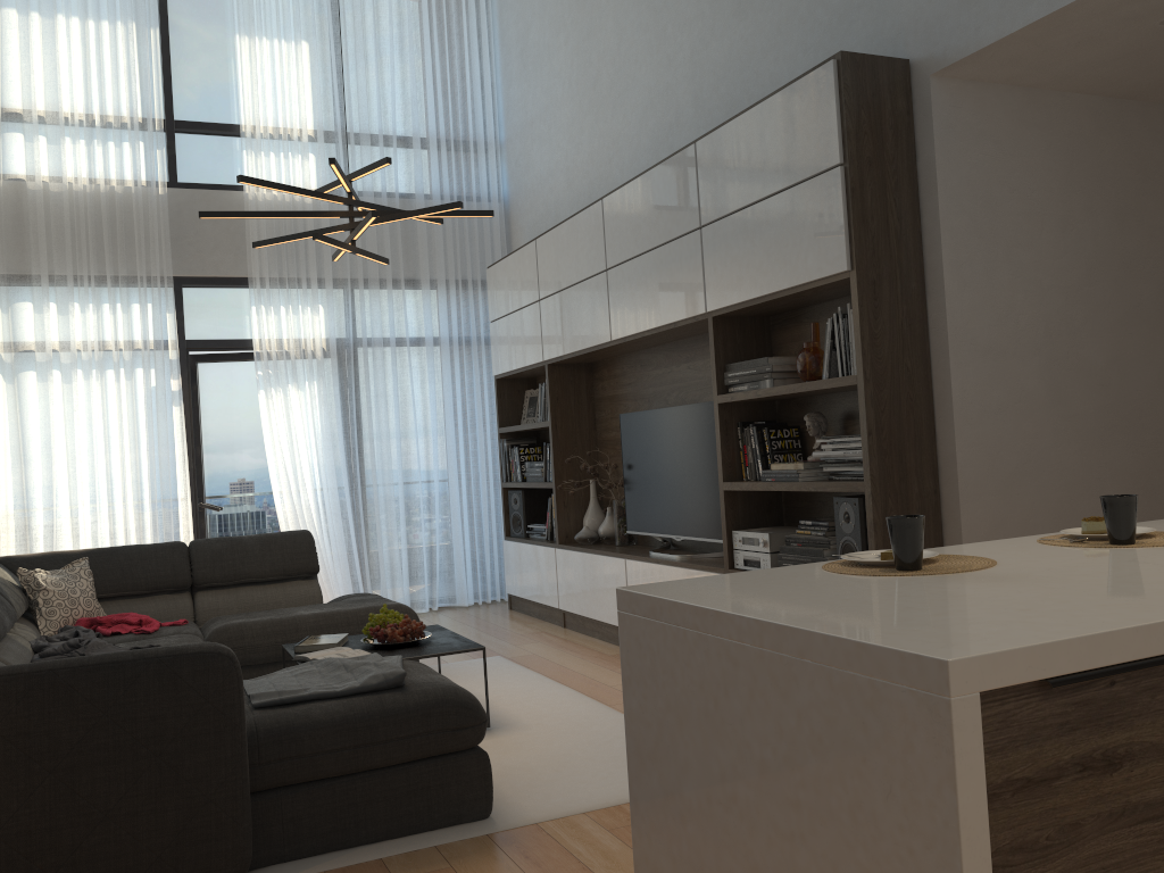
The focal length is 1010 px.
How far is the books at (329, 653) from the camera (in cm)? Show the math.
Opposite edges: (296, 656), (373, 652)
True span: about 30.6 cm
Apparent span = sqrt((373 - 296)^2 + (656 - 652)^2) = 77 px
Depth = focal length * true span / apparent span = 1010 * 30.6 / 77 = 401.4 cm
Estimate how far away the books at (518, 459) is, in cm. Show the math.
Opposite edges: (500, 461), (542, 461)
True span: about 30.3 cm
Apparent span = 542 - 500 = 42 px
Depth = focal length * true span / apparent span = 1010 * 30.3 / 42 = 728.6 cm
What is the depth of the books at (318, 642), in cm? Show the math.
Opposite edges: (294, 647), (348, 635)
True span: about 23.5 cm
Apparent span = sqrt((348 - 294)^2 + (647 - 635)^2) = 55 px
Depth = focal length * true span / apparent span = 1010 * 23.5 / 55 = 431.5 cm
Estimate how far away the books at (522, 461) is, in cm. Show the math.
Opposite edges: (524, 445), (524, 481)
True span: about 26.0 cm
Apparent span = 481 - 445 = 36 px
Depth = focal length * true span / apparent span = 1010 * 26.0 / 36 = 729.4 cm
